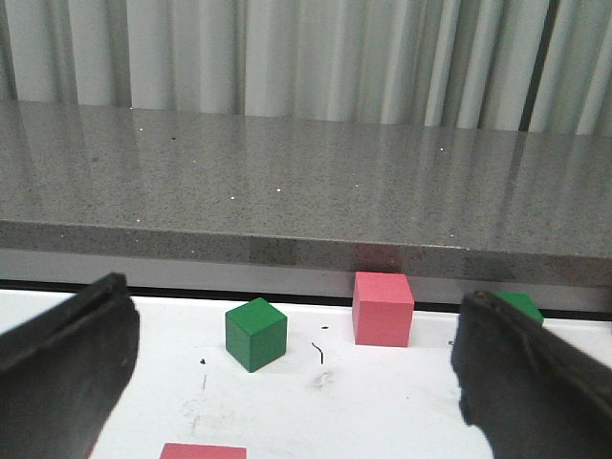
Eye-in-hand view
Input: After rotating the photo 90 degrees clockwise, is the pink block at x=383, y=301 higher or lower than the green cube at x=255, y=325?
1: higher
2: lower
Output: 2
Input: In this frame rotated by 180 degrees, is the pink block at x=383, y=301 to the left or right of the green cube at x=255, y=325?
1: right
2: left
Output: 2
